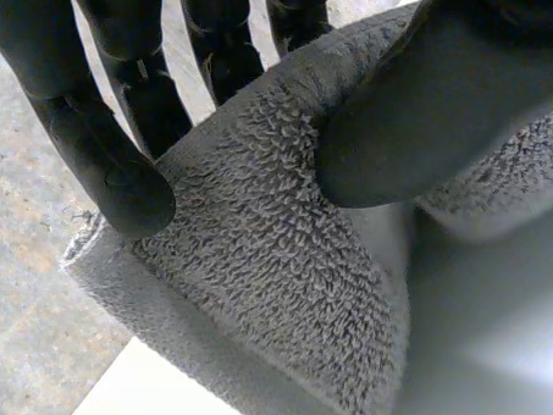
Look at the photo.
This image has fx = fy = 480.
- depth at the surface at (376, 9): 758 millimeters
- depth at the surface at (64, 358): 567 millimeters
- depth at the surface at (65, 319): 569 millimeters
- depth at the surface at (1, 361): 540 millimeters
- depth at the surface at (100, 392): 544 millimeters
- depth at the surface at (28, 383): 551 millimeters
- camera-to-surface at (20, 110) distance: 554 millimeters
